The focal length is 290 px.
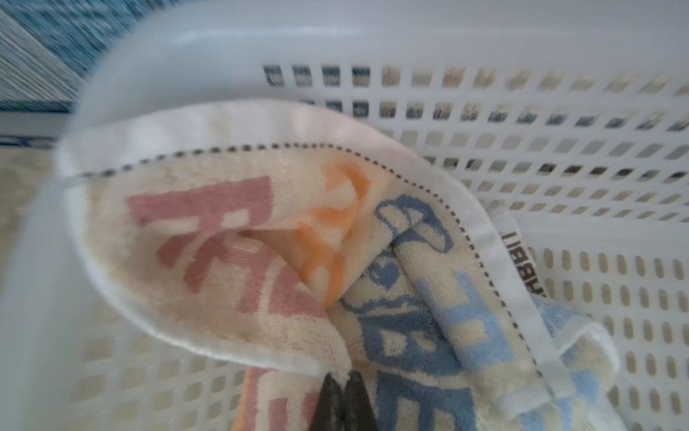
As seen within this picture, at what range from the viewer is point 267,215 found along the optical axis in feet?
0.355

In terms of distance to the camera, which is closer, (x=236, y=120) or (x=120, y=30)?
(x=236, y=120)

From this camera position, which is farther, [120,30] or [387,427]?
[120,30]

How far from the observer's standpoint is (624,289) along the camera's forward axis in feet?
0.525

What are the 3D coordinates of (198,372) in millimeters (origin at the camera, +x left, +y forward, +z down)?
(62, 122, 63)

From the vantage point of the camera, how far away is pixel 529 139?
0.121 m

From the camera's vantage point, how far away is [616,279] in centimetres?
16.1

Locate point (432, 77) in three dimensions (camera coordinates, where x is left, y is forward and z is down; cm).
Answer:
(-3.1, 10.4, -4.5)

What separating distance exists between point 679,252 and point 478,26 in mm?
177

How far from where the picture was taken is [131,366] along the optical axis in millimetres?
97

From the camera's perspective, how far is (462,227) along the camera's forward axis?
0.479 feet

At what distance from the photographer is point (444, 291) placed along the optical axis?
13.5 cm

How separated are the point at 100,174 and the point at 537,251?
20.0 centimetres

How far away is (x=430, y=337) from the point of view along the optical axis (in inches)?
5.35

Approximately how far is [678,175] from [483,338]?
11.1cm

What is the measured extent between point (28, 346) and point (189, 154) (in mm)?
65

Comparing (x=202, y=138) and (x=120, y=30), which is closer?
(x=202, y=138)
